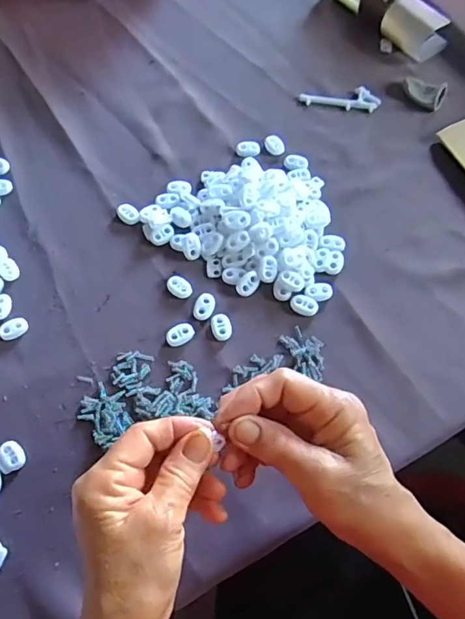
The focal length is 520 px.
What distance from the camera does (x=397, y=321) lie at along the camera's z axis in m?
0.423

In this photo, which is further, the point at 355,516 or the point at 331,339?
the point at 331,339

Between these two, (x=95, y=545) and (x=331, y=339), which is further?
(x=331, y=339)

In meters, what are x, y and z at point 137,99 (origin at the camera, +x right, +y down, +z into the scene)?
(-0.099, -0.218, 0.550)

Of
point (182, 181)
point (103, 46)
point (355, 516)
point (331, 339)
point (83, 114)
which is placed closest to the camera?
point (355, 516)

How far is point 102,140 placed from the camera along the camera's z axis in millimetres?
519

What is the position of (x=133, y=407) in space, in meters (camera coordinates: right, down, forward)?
(-0.074, 0.073, 0.382)

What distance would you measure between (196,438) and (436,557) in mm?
139

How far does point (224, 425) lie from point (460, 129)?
1.294 ft

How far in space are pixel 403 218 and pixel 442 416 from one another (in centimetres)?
18.8

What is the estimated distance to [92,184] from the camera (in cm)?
49.0

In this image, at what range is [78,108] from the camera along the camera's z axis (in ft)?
1.778

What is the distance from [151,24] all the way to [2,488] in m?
0.524

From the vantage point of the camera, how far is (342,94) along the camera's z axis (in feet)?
1.818

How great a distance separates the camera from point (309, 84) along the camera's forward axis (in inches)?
22.10

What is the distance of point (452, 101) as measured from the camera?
21.47 inches

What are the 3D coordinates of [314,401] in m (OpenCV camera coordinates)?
(0.044, 0.050, 0.279)

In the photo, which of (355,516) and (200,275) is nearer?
(355,516)

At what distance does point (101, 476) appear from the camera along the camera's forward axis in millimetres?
246

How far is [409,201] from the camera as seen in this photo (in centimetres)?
48.8

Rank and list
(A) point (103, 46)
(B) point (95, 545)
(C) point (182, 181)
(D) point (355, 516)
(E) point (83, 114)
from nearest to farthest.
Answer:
(B) point (95, 545), (D) point (355, 516), (C) point (182, 181), (E) point (83, 114), (A) point (103, 46)

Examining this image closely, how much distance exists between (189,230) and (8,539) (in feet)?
0.927

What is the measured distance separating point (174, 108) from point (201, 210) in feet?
0.469
